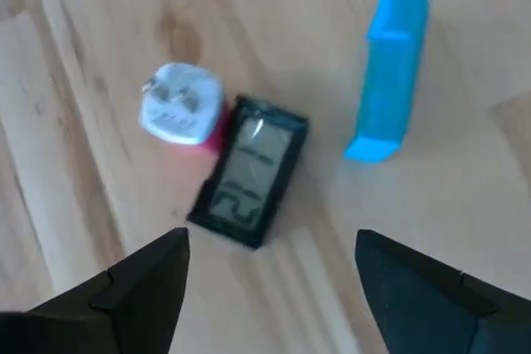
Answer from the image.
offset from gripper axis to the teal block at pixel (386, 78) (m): 0.04 right, 0.05 up
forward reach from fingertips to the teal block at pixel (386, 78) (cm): 3
